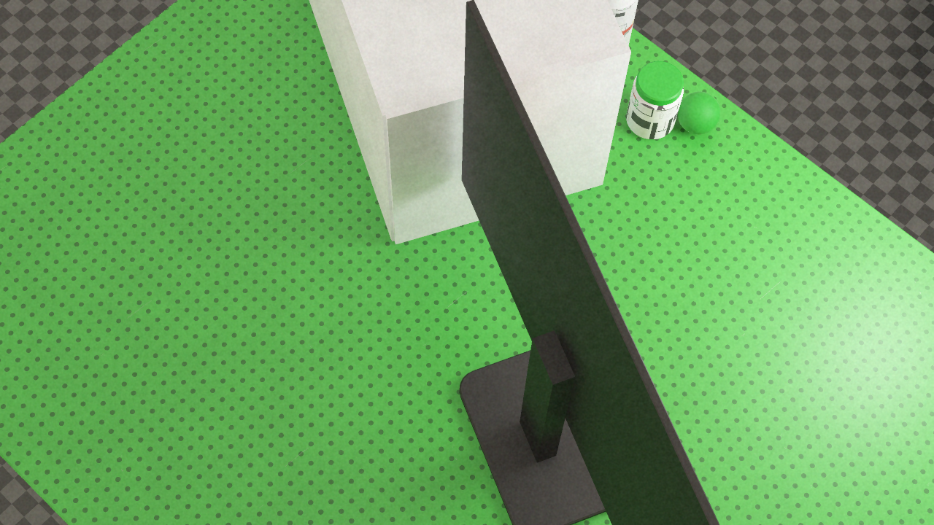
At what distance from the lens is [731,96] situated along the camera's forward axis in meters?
2.910

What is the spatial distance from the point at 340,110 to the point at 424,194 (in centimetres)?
24.9

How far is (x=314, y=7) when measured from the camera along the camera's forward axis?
195.9cm

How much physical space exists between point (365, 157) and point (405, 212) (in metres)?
0.134

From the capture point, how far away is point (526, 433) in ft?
5.617

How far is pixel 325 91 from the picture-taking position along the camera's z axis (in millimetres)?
1936

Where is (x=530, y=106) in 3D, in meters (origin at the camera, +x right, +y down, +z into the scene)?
(0.073, -0.178, 1.635)

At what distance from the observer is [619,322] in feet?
4.096

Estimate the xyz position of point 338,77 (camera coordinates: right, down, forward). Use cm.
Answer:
(-17.2, -24.7, 191.1)

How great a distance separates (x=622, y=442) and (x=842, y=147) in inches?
65.28

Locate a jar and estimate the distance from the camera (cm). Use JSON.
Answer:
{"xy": [655, 100], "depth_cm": 182.3}

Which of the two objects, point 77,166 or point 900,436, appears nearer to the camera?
point 900,436

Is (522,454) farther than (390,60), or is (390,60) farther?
(522,454)

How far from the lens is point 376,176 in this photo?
5.914 feet

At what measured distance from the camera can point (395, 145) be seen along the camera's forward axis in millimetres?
1613

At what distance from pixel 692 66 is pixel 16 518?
1.575m

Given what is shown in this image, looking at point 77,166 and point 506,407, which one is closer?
point 506,407

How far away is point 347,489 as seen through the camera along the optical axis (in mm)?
1703
